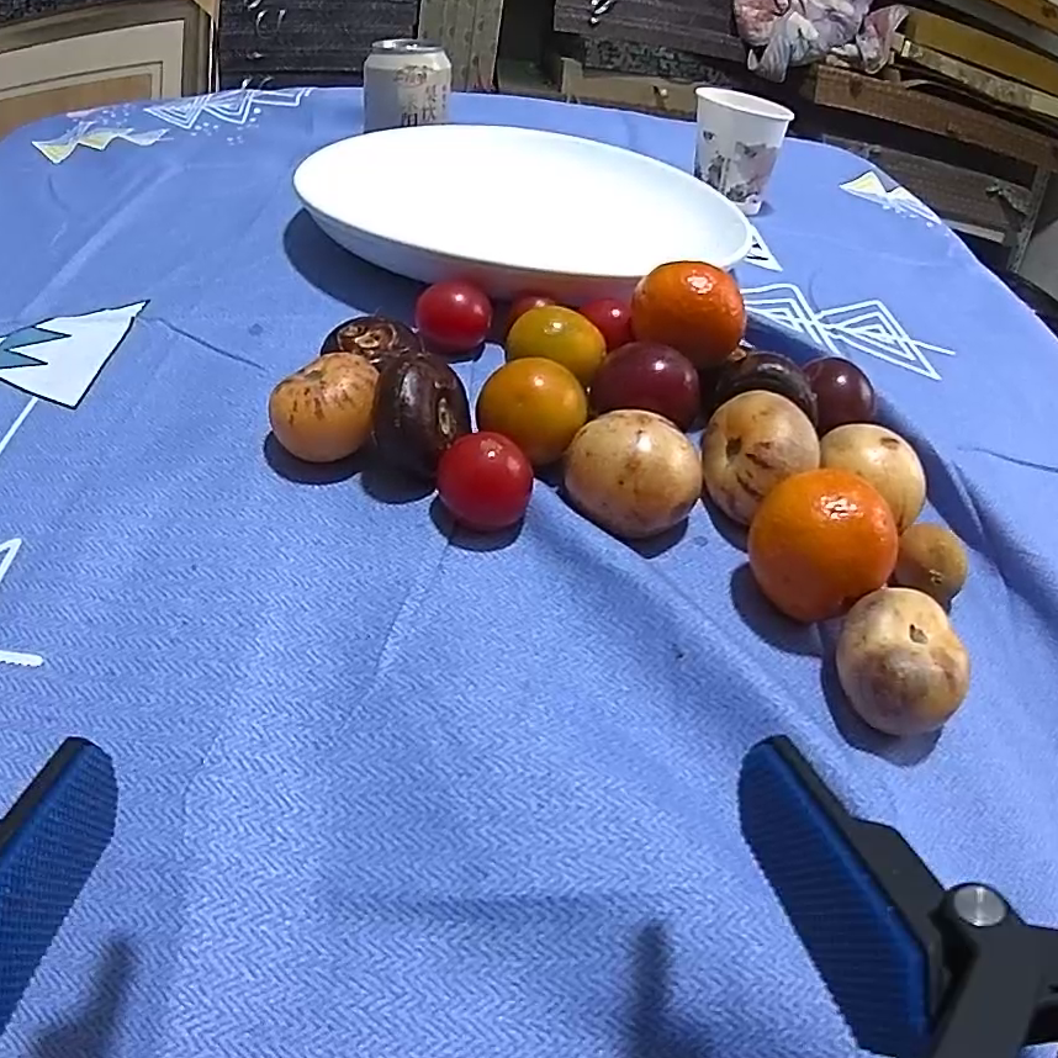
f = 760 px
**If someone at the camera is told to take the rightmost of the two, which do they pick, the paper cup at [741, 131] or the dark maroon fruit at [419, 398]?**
the paper cup

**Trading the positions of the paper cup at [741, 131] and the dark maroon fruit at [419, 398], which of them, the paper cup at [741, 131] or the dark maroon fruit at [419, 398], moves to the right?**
the dark maroon fruit

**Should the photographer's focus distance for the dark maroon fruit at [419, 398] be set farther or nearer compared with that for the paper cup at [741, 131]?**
nearer

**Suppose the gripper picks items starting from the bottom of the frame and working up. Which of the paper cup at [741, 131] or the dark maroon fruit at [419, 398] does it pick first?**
the dark maroon fruit

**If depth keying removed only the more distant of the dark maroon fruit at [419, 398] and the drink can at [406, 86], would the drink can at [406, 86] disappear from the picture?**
yes

